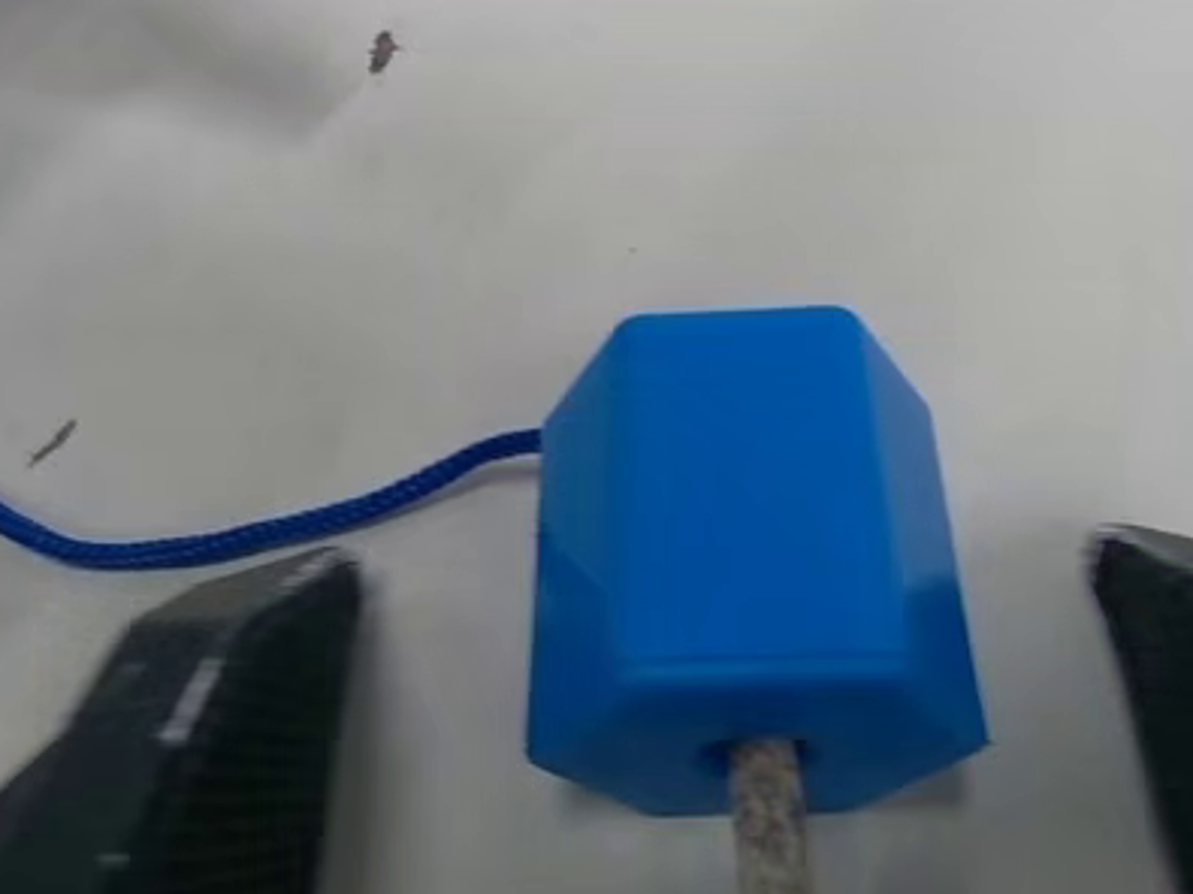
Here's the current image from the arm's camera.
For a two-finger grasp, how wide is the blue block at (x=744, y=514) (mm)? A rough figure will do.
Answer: around 32 millimetres
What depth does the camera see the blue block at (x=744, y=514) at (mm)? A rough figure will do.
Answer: around 85 millimetres
